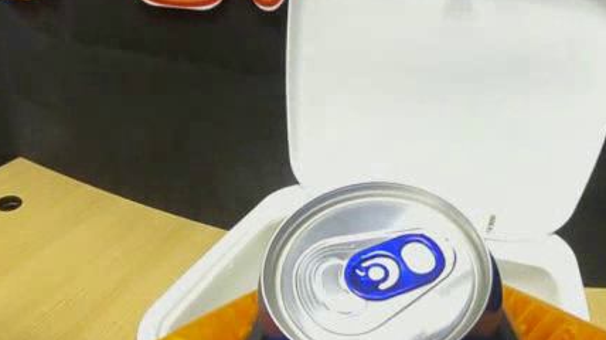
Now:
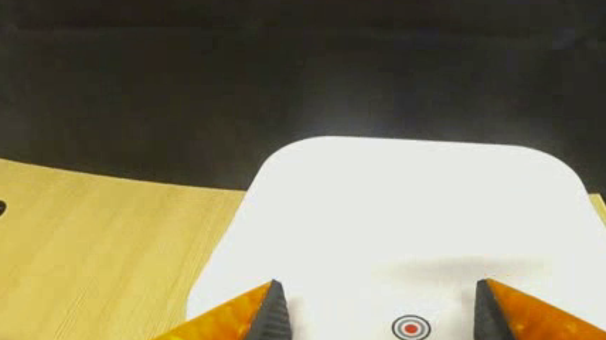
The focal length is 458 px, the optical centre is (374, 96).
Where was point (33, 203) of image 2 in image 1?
[49, 206]
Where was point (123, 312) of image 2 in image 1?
[101, 321]
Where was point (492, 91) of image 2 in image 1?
hidden
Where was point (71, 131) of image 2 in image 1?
[102, 147]
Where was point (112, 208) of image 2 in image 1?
[122, 228]
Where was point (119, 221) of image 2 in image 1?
[125, 241]
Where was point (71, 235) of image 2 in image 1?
[75, 243]
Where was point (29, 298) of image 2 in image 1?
[15, 286]
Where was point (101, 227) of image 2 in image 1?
[106, 242]
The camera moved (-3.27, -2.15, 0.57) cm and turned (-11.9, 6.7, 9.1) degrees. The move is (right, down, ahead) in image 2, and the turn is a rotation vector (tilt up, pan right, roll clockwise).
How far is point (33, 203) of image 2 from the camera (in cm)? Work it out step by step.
Same point in image 1: (49, 206)
Lens distortion: too large to triangulate
Depth by eye ≈ 57.9 cm
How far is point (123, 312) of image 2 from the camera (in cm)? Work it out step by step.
Same point in image 1: (101, 321)
Lens distortion: too large to triangulate
Depth by eye ≈ 43.0 cm
